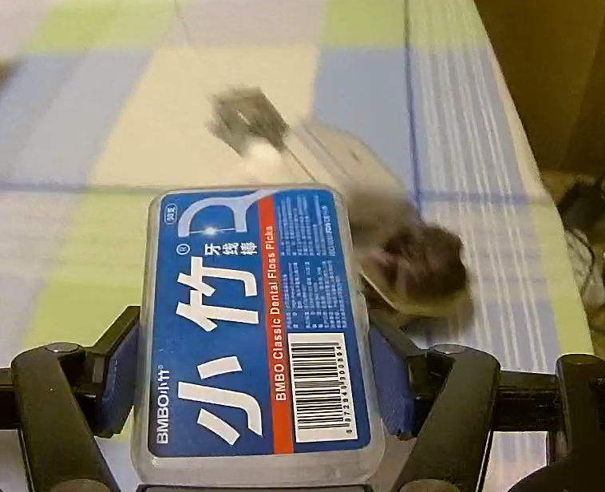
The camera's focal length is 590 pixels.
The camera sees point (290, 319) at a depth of 12.4 cm.
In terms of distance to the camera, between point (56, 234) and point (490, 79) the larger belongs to point (490, 79).
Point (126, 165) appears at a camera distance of 40.6 cm.
